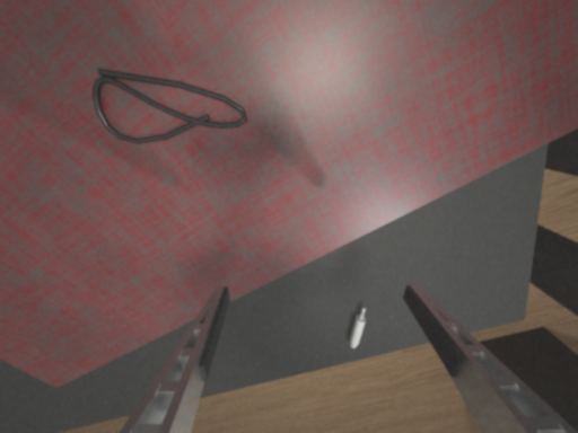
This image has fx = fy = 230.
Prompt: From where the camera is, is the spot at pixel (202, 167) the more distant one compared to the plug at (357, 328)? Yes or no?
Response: No.

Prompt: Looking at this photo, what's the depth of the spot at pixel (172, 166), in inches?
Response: 6.1 in.

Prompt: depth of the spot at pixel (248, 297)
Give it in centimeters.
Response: 20.9 cm.

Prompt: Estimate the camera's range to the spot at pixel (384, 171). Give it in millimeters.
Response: 159 mm.

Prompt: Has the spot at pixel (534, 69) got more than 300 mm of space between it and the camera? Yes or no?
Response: No.

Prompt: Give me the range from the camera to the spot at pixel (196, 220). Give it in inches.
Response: 6.8 in.

